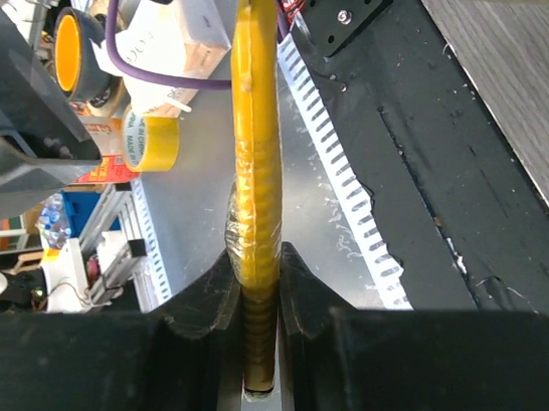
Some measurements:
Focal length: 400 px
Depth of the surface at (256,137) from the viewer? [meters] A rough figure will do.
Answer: 0.08 m.
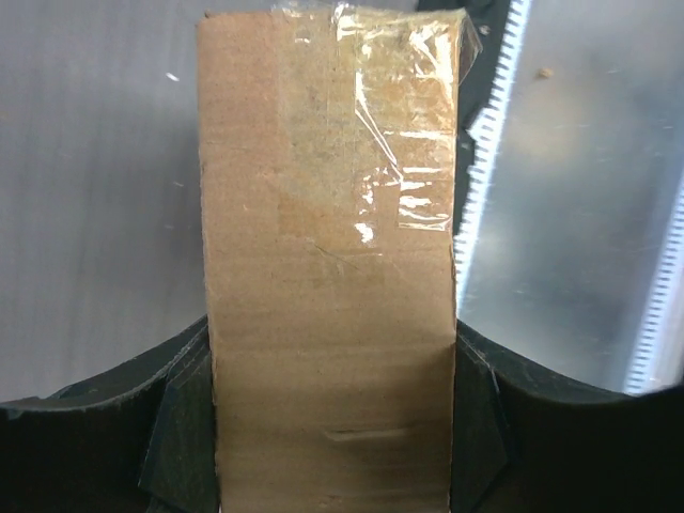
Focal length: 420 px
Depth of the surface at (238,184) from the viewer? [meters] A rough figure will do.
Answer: 0.10 m.
